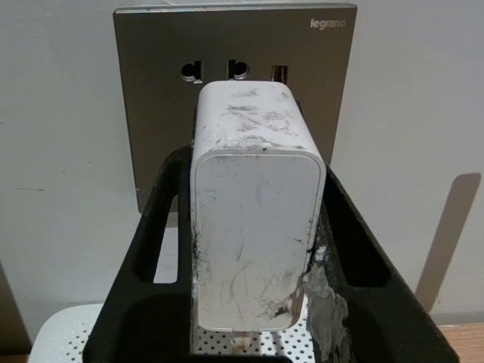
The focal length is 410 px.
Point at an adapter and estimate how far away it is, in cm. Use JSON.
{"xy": [254, 212], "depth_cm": 9.5}
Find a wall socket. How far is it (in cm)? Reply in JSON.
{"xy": [159, 73], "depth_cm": 15.6}
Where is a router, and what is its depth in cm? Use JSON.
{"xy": [58, 351], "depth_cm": 20.8}
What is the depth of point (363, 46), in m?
0.17
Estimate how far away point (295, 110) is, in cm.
10.9
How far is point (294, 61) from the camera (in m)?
0.16
